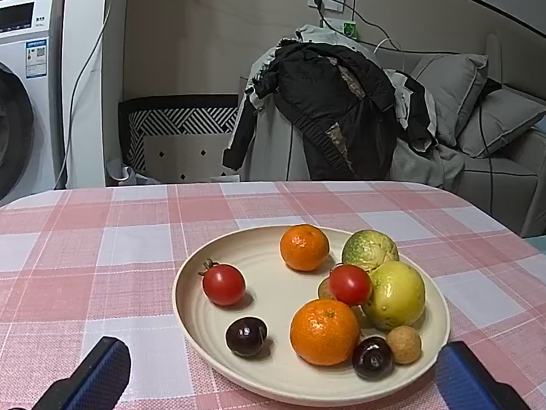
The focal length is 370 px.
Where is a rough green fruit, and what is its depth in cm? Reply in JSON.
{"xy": [368, 251], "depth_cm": 27.9}
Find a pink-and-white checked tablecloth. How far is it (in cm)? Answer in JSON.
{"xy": [52, 277], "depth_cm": 27.3}
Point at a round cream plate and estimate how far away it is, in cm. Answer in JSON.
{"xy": [196, 319], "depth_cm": 24.2}
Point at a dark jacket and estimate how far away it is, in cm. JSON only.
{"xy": [326, 111], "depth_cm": 87.0}
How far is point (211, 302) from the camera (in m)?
0.266
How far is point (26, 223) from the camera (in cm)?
35.1
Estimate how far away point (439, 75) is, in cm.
131.0
